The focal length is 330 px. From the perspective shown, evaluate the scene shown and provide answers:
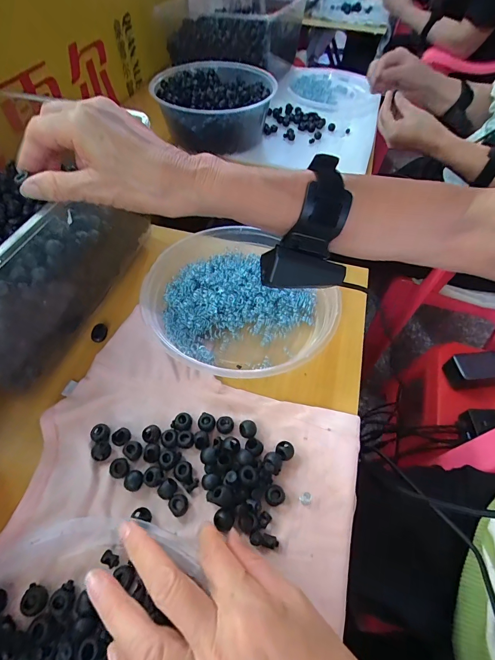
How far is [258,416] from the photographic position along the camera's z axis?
30.6 centimetres

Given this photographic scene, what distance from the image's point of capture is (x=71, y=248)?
11.70 inches

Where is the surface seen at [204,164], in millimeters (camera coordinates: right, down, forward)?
(-30, -116, 232)

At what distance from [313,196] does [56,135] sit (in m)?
0.182

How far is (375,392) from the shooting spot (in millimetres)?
947

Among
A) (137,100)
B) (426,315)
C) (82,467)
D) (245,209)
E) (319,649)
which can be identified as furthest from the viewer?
(426,315)

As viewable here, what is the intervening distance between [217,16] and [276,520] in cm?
99.1

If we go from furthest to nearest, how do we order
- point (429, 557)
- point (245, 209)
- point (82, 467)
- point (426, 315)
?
point (426, 315)
point (429, 557)
point (82, 467)
point (245, 209)

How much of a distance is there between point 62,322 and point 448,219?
0.341m

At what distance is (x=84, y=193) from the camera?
0.234 metres

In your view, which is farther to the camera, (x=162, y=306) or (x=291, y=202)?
(x=162, y=306)

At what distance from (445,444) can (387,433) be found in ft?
0.323

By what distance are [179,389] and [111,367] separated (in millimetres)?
74

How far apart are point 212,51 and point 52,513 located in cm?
90.7

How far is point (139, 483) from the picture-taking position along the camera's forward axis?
267 millimetres

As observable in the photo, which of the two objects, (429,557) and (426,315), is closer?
(429,557)

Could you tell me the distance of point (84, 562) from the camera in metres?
0.241

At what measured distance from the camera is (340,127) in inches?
27.84

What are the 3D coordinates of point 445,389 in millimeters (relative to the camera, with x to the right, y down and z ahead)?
(402, 121, 668)

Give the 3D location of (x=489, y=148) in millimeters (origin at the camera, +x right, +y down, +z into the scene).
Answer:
(392, -293, 533)

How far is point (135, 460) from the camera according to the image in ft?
0.917

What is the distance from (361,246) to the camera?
275mm

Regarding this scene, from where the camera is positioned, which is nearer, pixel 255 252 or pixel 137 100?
pixel 255 252
